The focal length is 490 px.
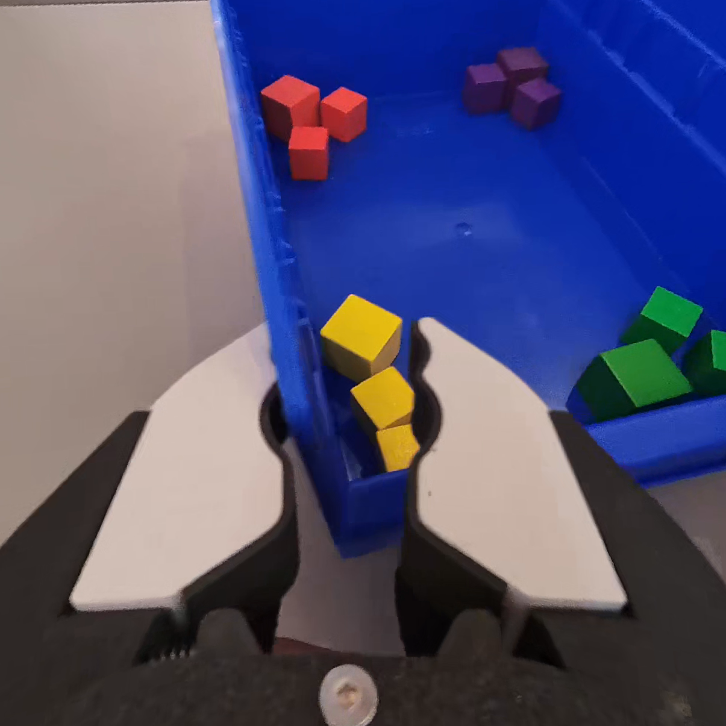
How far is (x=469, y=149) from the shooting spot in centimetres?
29.3

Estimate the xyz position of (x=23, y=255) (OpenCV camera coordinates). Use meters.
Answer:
(-0.175, -0.056, 0.248)

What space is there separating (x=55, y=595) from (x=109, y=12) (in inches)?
19.17

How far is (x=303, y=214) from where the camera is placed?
0.262 meters

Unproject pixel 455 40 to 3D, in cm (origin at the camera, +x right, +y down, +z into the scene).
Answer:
(5.7, -19.9, 29.8)

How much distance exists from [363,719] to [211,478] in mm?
41

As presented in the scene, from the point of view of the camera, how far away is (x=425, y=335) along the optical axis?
11.7 cm

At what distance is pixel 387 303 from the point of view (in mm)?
231

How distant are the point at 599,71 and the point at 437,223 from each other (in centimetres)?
12.2

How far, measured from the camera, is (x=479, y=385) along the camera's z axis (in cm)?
10.0

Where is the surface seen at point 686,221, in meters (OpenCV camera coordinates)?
(0.152, -0.067, 0.229)

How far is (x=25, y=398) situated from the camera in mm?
205

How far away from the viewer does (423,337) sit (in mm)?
117

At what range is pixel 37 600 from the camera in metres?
0.061

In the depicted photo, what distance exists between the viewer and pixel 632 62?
246 mm
